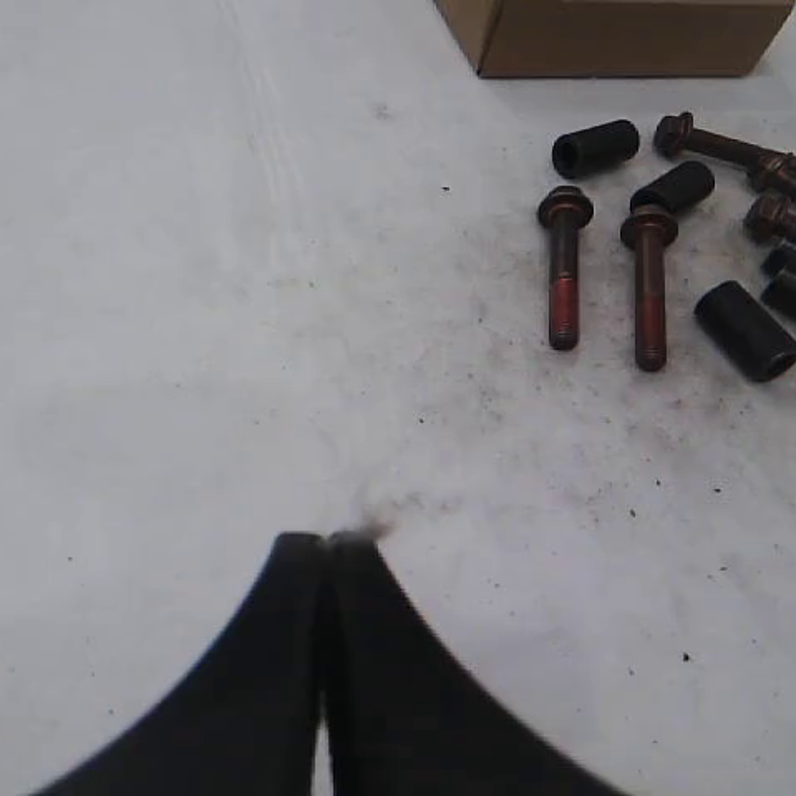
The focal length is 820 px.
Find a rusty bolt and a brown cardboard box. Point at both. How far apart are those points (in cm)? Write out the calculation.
Rusty bolt: at (677, 133), depth ≈ 35.9 cm
Brown cardboard box: at (511, 37), depth ≈ 37.6 cm
Offset in the image plane ≈ 8.3 cm
Depth offset = 37.6 − 35.9 = 1.7 cm
Total distance = √(offset in the image plane² + depth offset²) = √(8.3² + 1.7²) = 8.5 cm
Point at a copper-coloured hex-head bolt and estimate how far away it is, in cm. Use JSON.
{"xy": [773, 173], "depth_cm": 35.0}
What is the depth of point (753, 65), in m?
0.42
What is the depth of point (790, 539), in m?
0.24
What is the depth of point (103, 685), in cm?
19.0
